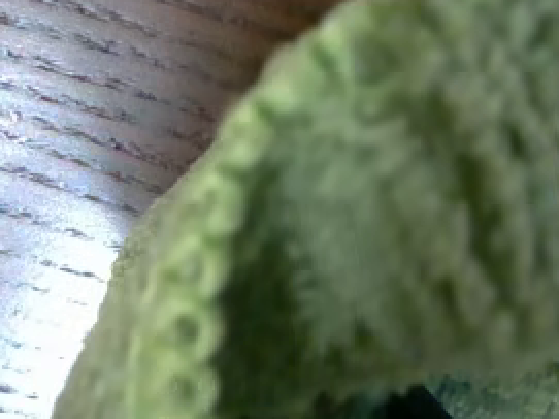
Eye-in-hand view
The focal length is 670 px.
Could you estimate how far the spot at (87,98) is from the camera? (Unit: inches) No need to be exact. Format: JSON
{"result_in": 3}
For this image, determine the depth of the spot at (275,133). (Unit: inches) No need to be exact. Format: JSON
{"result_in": 3}
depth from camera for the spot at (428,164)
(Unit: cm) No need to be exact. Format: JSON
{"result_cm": 7}
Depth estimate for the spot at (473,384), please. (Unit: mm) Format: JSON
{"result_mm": 90}
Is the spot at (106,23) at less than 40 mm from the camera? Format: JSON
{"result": false}
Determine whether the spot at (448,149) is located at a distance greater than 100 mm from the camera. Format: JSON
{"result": false}
